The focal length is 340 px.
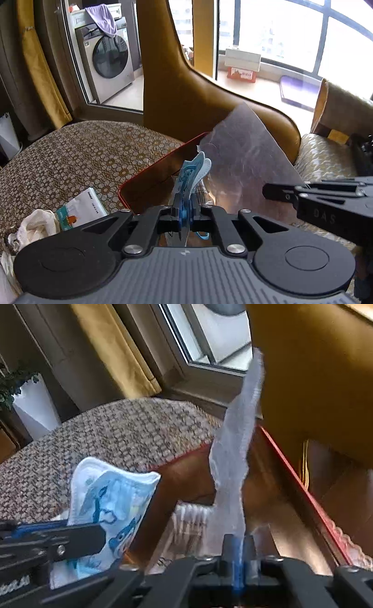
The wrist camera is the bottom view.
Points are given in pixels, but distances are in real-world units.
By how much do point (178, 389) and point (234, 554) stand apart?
1608 millimetres

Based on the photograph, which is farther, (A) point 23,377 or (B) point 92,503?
(A) point 23,377

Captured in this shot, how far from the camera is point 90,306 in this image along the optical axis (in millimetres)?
1439

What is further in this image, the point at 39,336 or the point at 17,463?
the point at 39,336

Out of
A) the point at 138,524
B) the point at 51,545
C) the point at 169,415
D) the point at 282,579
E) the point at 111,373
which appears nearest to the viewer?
the point at 282,579

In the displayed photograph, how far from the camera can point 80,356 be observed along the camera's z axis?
166.8cm

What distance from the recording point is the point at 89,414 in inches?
25.64

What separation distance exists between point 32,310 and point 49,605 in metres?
1.785

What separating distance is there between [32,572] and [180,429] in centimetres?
34.7

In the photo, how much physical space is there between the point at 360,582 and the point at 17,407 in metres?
1.835

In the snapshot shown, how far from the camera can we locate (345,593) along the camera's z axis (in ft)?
0.238

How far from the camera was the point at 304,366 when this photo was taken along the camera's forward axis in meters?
0.570

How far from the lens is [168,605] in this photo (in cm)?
6.9

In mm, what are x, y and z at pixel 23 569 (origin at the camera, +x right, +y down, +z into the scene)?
(-65, 42, 117)

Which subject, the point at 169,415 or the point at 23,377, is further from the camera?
the point at 23,377

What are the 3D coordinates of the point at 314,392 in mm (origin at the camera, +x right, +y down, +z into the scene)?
(227, -116, 577)

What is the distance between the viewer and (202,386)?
1.572 meters

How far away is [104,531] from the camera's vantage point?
0.199 m

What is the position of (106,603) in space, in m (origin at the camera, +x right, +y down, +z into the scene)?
(-0.019, 0.033, 0.071)

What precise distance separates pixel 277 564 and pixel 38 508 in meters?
0.464

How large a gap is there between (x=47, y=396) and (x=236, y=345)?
3.590ft

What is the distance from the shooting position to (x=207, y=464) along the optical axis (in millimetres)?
301

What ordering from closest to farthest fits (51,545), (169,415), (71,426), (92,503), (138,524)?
(51,545)
(92,503)
(138,524)
(169,415)
(71,426)
